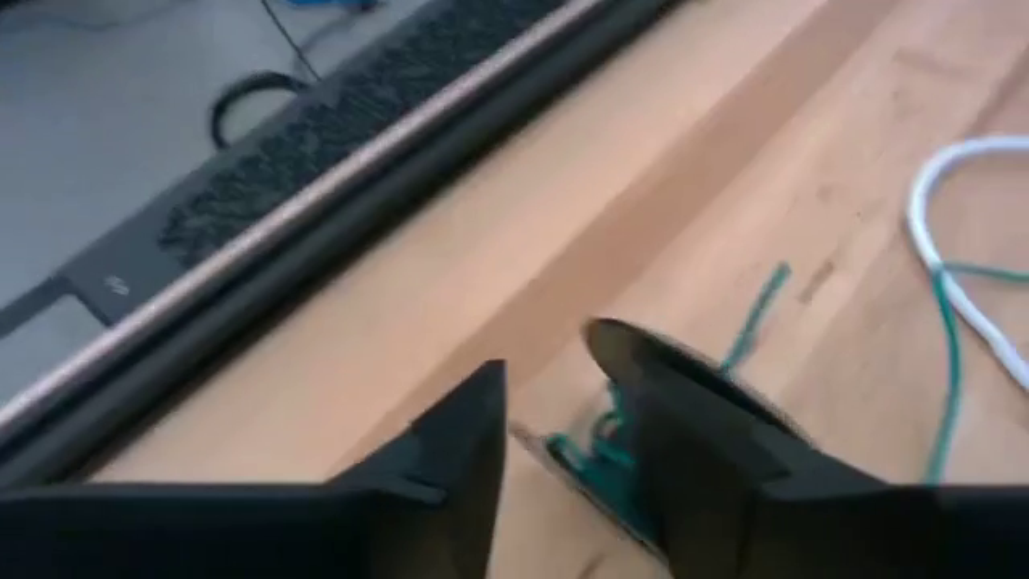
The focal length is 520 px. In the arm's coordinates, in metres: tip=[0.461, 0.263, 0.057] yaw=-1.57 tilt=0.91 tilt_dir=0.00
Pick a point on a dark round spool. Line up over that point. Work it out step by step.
Dark round spool: pixel (619, 346)
Going straight down, the gripper lands at: (551, 456)
Gap right in the image: about 0.011 m
Gap up in the image: about 0.007 m
Image right, in the arm's axes = (cos(yaw), sin(yaw)) = (cos(-1.57), sin(-1.57)) = (0.001, -1.000)
Image up, in the arm's axes = (-sin(yaw), cos(yaw)) = (1.000, 0.001)
Move = gap right * image right + gap up * image up = 0.011 * (0.001, -1.000) + 0.007 * (1.000, 0.001) = (0.007, -0.011) m
Target = tip + move = (0.461, 0.263) + (0.007, -0.011) = (0.468, 0.252) m
Distance to move = sqrt(0.007^2 + (-0.011)^2) = 0.013 m
Lined up to begin with (within 0.02 m)? 0.013 < 0.02, so yes
